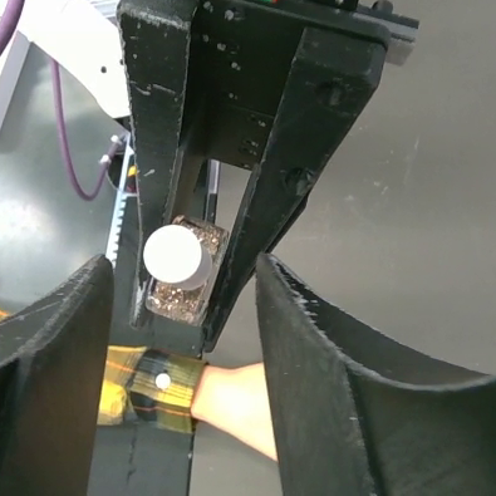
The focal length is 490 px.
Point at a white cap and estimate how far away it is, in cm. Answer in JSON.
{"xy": [178, 263], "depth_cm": 13.1}
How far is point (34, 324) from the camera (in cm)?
9.1
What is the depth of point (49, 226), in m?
0.631
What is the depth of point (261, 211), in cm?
15.8
